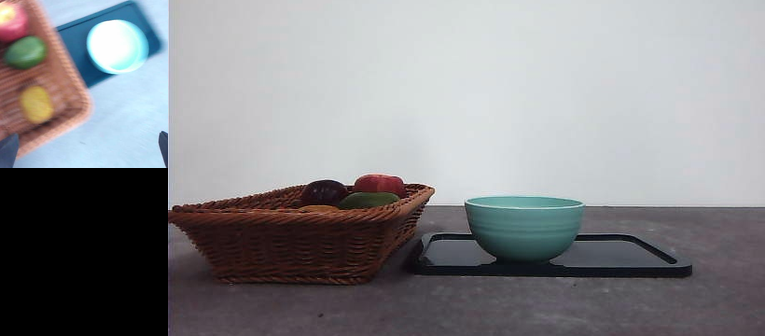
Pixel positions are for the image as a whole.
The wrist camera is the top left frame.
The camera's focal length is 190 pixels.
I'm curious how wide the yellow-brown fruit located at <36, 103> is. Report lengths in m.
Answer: 0.052 m
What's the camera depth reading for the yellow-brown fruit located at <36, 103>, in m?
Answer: 0.339 m
